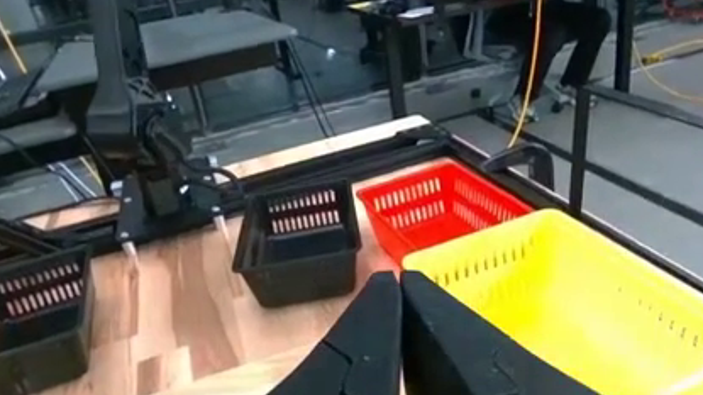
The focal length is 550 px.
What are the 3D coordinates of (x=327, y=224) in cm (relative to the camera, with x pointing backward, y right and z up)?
(-60.5, -2.6, -3.0)

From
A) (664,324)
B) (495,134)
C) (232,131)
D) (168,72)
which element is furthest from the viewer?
(232,131)

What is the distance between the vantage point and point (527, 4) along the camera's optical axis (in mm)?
2610

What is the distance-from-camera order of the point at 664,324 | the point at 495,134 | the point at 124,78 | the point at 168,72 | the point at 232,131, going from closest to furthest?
the point at 664,324
the point at 124,78
the point at 168,72
the point at 495,134
the point at 232,131

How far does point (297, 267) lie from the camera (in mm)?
465

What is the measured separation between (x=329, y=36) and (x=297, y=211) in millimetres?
3129

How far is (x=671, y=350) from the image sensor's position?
292mm

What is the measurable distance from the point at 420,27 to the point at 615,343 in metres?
2.919

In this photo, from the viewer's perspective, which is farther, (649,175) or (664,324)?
(649,175)

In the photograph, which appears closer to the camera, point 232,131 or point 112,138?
point 112,138

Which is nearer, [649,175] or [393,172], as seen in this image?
[393,172]

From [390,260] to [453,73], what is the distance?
3234mm

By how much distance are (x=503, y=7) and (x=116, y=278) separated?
2.583 meters

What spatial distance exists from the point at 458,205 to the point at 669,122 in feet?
9.405

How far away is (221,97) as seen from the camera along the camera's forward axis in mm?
3614

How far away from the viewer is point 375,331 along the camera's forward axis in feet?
0.255

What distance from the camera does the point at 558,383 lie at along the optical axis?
63 mm

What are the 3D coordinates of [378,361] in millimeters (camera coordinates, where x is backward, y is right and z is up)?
(-68, 3, -20)

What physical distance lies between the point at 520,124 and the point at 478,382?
9.781 feet

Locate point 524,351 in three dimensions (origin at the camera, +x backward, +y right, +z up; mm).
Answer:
(-72, 23, -20)

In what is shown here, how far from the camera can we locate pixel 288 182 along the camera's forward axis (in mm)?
731

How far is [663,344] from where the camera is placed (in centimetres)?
29.8

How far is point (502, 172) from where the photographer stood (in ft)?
2.112
